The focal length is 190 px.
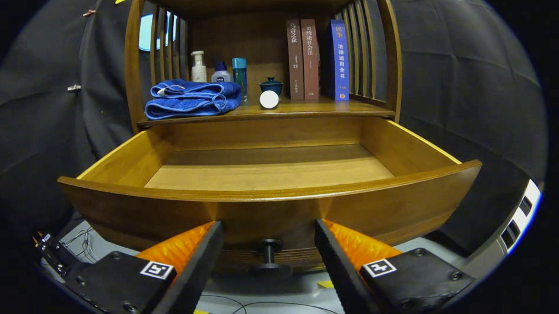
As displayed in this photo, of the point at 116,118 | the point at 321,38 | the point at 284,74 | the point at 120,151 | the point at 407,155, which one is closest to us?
the point at 120,151

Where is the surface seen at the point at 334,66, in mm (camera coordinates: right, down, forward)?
(151, -271, 447)

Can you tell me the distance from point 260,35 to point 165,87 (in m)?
0.422

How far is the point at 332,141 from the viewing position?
47.3 centimetres

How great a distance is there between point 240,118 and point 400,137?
293mm

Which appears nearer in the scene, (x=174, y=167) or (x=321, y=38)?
(x=174, y=167)

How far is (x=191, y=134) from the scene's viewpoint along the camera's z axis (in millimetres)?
443

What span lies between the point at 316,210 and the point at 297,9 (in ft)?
2.356

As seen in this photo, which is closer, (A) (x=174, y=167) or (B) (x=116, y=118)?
(A) (x=174, y=167)

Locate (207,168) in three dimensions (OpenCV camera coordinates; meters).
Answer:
(-0.148, 0.029, 0.384)

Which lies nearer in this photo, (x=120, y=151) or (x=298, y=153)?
(x=120, y=151)

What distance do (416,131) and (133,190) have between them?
1.038 meters

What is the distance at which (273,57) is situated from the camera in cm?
58.4

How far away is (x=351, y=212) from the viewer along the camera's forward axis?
0.141m

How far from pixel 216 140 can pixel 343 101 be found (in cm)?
34.5

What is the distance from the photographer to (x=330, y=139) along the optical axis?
0.470 meters

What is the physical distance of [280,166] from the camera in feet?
1.283

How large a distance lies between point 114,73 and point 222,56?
82.5 centimetres

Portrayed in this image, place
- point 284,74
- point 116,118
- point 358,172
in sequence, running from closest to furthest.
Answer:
point 358,172, point 284,74, point 116,118

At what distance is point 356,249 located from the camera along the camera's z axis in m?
0.094

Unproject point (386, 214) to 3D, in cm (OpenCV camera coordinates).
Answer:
(9.6, 6.0, 14.8)

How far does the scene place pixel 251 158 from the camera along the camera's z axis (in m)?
0.425

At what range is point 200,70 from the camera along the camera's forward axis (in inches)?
18.39
